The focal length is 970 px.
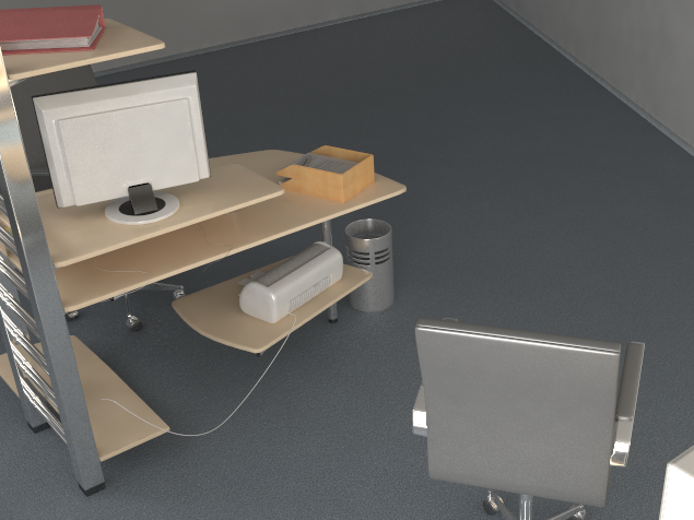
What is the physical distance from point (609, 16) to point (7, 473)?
520 centimetres

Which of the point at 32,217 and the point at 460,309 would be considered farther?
the point at 460,309

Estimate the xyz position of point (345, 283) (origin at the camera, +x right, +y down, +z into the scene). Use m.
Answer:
(0.00, 0.10, 4.07)

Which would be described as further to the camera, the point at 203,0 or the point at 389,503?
the point at 203,0

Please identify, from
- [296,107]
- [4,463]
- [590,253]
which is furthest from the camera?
[296,107]

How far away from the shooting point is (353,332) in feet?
14.0

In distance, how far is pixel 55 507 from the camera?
3373 millimetres

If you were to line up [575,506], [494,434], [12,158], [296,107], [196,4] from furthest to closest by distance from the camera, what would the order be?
[196,4] > [296,107] > [575,506] > [12,158] > [494,434]

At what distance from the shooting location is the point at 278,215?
363 centimetres

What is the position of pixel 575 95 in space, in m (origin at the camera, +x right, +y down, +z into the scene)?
(1.64, -1.18, 6.91)

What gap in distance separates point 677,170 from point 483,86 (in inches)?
76.5

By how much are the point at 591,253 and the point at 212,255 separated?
2.19 metres

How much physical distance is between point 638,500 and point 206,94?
4971mm

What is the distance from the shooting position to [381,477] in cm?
339

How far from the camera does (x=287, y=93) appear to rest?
23.7 feet

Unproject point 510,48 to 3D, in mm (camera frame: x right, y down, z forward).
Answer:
(1355, -1744, 8006)

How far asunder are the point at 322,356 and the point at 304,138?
2.59 m

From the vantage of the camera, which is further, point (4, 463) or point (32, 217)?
point (4, 463)

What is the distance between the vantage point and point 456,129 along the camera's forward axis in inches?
252

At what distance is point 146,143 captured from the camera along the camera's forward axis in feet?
10.7

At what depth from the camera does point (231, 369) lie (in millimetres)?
4052

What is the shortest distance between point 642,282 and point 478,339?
8.18ft

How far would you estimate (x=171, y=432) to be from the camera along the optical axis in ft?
11.3
